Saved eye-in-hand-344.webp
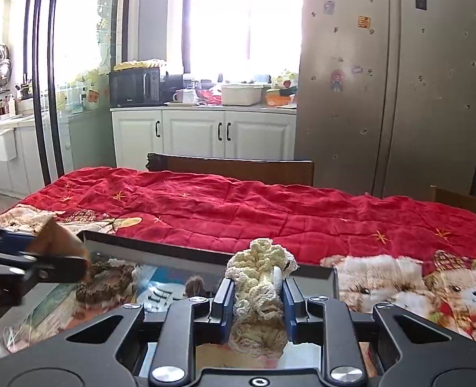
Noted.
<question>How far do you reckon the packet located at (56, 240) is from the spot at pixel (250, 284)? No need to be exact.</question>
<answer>about 14 cm</answer>
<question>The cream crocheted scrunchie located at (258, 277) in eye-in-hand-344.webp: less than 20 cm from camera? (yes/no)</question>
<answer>yes</answer>
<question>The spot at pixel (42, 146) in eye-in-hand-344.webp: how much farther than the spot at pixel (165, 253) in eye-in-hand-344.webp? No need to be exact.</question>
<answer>about 130 cm</answer>
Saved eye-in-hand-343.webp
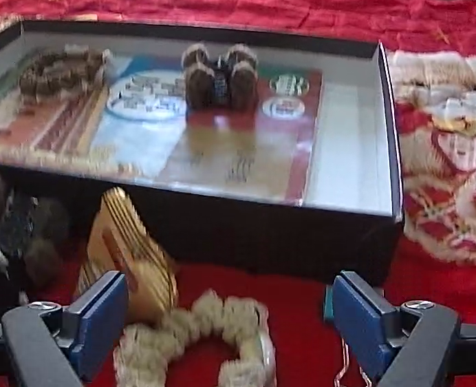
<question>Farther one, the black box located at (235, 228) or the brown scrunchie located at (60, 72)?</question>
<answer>the brown scrunchie</answer>
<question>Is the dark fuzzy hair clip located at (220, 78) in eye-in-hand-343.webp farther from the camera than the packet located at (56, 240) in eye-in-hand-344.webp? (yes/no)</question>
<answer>yes</answer>
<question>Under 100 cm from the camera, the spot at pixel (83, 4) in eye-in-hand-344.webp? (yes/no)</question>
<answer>no</answer>
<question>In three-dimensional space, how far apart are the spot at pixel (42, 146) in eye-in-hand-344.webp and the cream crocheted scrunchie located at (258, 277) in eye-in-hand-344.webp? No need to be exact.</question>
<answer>about 201 cm</answer>
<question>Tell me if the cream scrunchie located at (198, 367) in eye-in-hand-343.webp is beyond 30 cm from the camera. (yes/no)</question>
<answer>no</answer>
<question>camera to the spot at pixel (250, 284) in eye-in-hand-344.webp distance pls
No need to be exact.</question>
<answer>about 14 cm</answer>
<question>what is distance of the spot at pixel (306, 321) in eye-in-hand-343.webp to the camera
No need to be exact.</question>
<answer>about 22 cm</answer>
